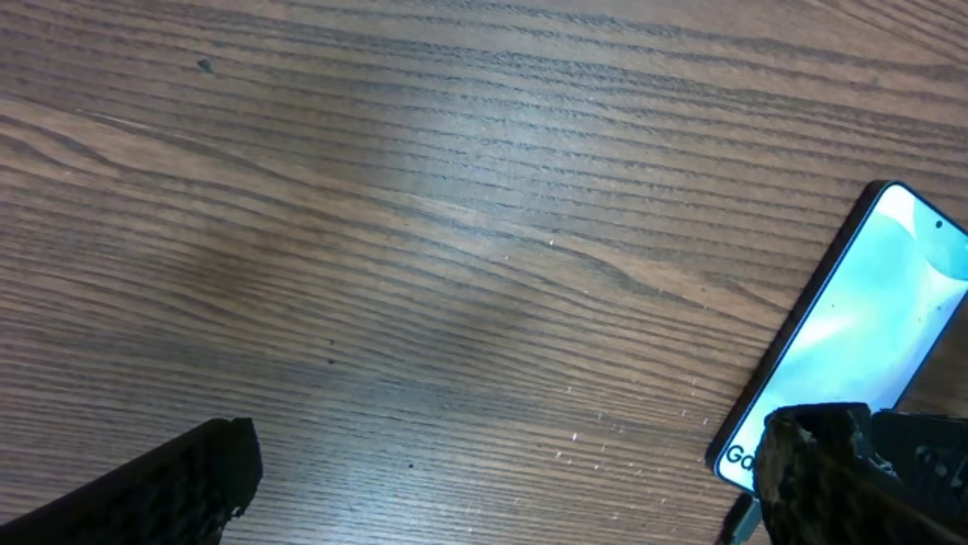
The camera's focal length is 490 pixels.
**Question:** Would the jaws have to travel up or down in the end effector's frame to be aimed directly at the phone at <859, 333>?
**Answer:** down

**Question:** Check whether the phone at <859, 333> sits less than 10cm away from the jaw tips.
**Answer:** no

